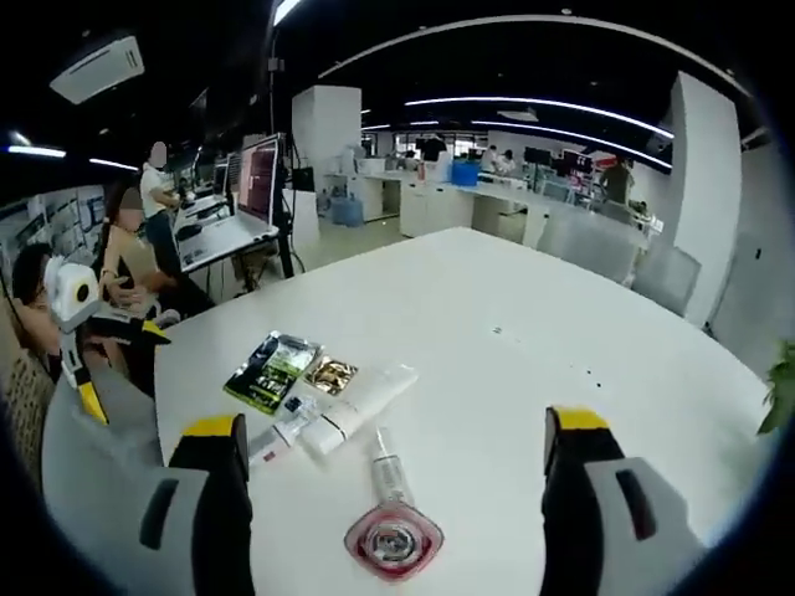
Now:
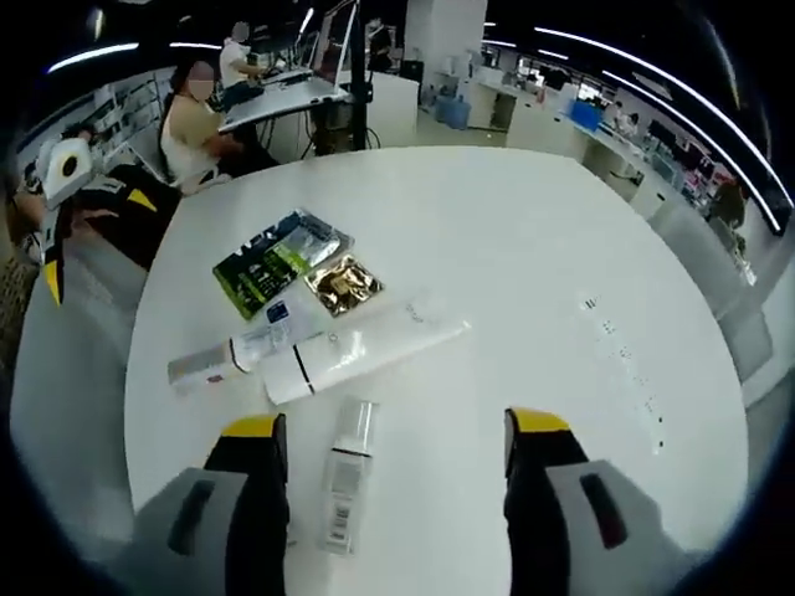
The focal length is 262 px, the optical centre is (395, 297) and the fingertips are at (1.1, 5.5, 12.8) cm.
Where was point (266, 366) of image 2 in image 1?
[307, 433]
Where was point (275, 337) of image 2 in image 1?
[303, 415]
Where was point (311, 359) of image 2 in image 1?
[337, 418]
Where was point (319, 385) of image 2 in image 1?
[348, 432]
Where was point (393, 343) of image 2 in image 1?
[381, 394]
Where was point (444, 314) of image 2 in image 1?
[404, 370]
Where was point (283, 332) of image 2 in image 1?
[307, 412]
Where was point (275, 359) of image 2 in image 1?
[311, 426]
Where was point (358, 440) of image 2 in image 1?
[386, 449]
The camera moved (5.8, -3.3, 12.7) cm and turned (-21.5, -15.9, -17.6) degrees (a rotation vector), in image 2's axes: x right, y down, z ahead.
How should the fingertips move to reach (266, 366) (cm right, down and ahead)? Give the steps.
Same point in image 1: (307, 433)
Lens distortion: large, but it has little effect on this depth
Without the rotation = (307, 433) rotated by (21.5, 15.9, 17.6) degrees = (370, 304)
Parallax in x = 370 − 266 = 104 px
Pixels from centre = 370 − 395 = -25 px
Depth = (focal length × move right − pixels from centre × move ahead) ÷ parallax = (262 × 5.8 − (-25) × 12.7) ÷ 104 = (1519.6 − (-317.5)) ÷ 104 = 1837.1 ÷ 104 = 17.7 cm
Right of the camera ≈ -9.8 cm
Down from the camera ≈ 5.3 cm
Offset = (right, down, depth) − fingertips = (-9.8, 5.3, 17.7) − (1.1, 5.5, 12.8) = (-10.9, -0.2, 4.9) cm
Between the fingers? no
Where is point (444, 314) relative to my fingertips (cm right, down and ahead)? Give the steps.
Same point in image 1: (404, 370)
Lens distortion: too large to triangulate
Depth by eye ≈ 25.1 cm
Right of the camera = (x − centre x) × depth ÷ focal length = (444 − 395) × 25.1 ÷ 262 = 4.7 cm
Down from the camera = (y − centre y) × depth ÷ focal length = (314 − 297) × 25.1 ÷ 262 = 1.6 cm
Offset = (right, down, depth) − fingertips = (4.7, 1.6, 25.1) − (1.1, 5.5, 12.8) = (3.6, -3.9, 12.3) cm
Between the fingers? no
